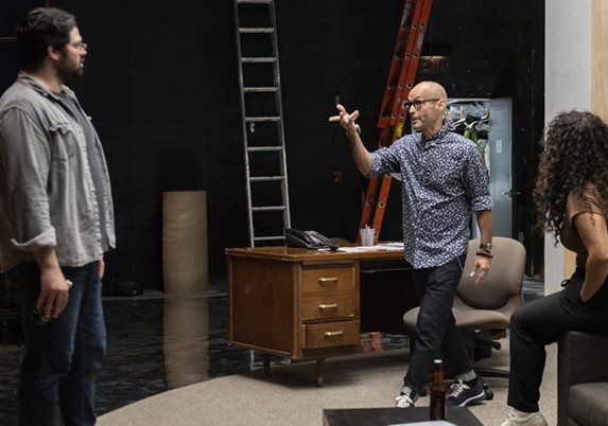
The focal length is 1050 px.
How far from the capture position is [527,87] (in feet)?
36.4

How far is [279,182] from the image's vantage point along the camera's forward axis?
10.6 metres

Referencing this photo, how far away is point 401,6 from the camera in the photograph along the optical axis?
10.8 m

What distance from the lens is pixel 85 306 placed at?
3780 mm

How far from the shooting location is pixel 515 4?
11.0 metres

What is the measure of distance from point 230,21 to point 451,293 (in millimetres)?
6233

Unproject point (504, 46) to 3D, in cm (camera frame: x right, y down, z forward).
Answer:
(211, -176, 1100)

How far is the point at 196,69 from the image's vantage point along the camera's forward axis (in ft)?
34.6

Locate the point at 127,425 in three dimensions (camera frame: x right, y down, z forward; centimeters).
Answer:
(-80, 97, 481)

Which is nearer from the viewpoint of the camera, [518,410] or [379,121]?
[518,410]

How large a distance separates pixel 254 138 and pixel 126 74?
4.58 feet

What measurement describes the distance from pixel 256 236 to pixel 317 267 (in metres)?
5.03

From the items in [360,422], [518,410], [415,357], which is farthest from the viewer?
[415,357]

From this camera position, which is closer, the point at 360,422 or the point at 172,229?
the point at 360,422

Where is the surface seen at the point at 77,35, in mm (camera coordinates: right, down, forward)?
(-803, -632, 3765)

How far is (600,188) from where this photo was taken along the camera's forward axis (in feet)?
11.9

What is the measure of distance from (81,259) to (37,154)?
1.29ft

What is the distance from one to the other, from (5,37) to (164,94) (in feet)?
5.36

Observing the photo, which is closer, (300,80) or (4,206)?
(4,206)

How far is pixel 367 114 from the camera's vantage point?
10727 millimetres

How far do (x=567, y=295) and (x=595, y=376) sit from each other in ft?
1.05

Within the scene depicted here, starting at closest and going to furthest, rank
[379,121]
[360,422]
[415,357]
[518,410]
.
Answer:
[360,422] < [518,410] < [415,357] < [379,121]

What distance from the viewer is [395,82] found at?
10.4 meters
